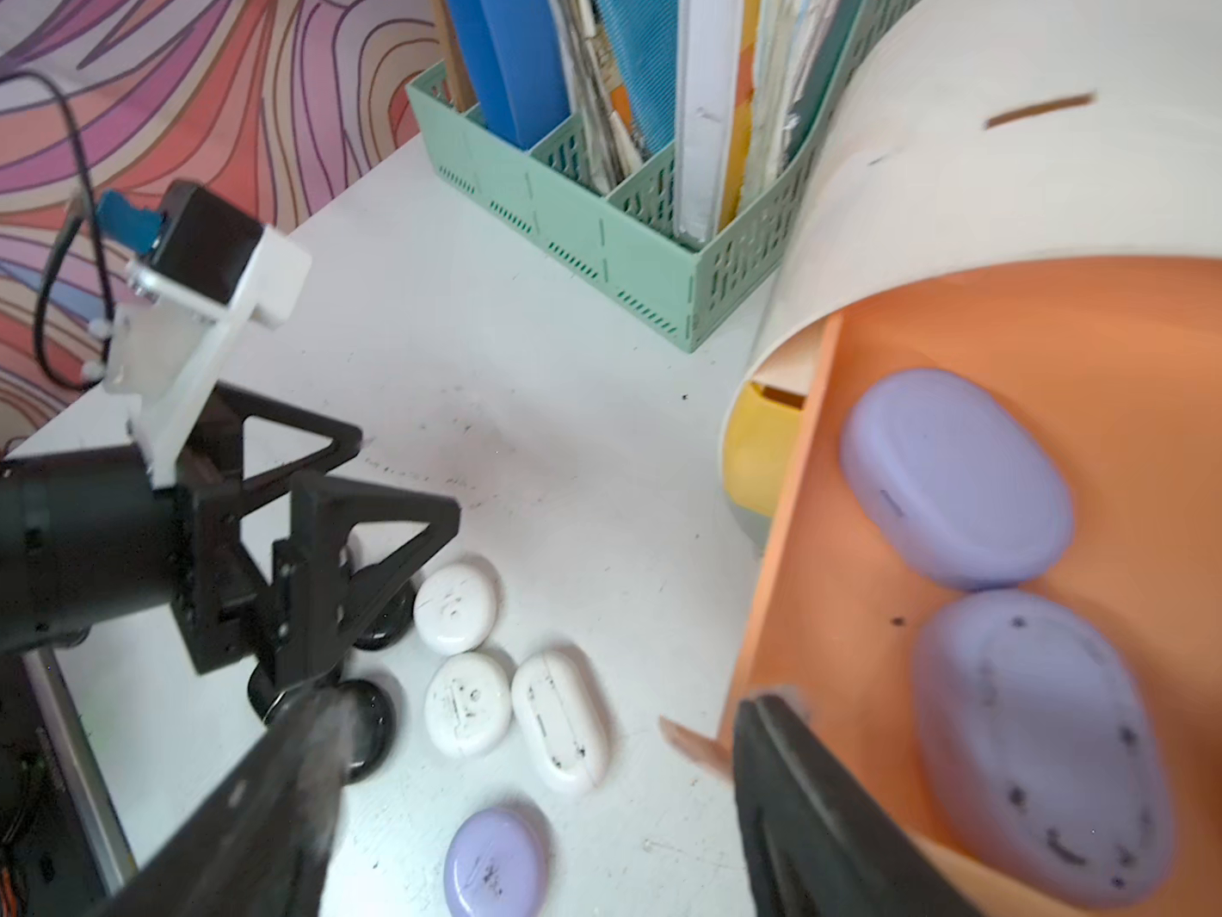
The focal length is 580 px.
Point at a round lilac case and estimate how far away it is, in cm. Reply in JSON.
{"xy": [494, 858], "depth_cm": 28.4}
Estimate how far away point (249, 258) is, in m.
0.20
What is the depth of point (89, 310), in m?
0.53
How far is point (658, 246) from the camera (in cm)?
37.9
